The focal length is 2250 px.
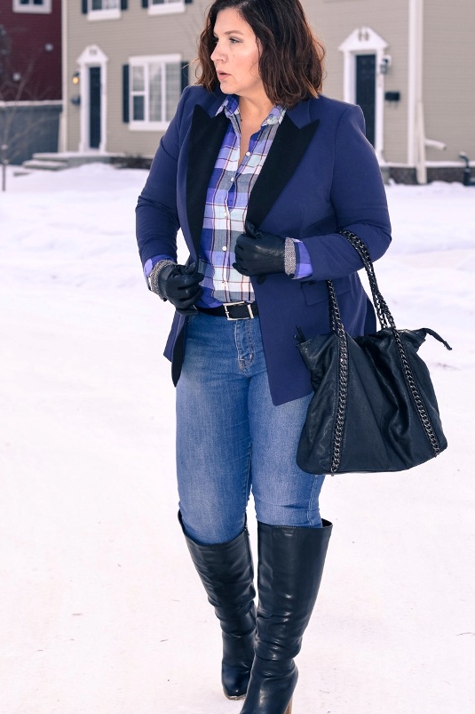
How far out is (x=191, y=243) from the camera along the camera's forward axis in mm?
5836

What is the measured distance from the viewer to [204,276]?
5.83m

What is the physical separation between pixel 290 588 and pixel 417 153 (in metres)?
39.8

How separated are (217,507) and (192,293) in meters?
0.68

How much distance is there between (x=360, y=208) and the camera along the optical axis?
577 centimetres

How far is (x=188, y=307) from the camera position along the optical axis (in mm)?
5721

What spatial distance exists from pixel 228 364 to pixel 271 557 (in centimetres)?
51

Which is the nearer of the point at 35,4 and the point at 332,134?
the point at 332,134

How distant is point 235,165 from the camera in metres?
5.82

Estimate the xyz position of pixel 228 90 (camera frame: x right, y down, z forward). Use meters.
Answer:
(-0.02, -0.68, 5.75)

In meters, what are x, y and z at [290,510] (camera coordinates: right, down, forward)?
(0.14, 0.39, 5.78)

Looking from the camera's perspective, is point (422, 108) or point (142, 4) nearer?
point (422, 108)

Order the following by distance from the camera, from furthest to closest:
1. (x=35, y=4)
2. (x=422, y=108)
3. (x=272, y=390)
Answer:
(x=35, y=4), (x=422, y=108), (x=272, y=390)

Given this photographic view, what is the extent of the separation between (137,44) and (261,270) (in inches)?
2003

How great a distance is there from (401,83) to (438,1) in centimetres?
177

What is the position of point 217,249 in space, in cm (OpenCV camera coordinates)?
(-5, -28, 578)

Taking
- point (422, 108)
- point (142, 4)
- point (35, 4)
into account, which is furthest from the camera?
point (35, 4)

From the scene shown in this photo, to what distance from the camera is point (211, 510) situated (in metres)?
6.03

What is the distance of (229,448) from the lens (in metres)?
5.94

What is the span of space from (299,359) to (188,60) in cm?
4875

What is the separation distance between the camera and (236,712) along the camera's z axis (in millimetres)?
6150

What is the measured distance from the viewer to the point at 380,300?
231 inches

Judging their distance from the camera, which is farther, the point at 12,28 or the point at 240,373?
the point at 12,28
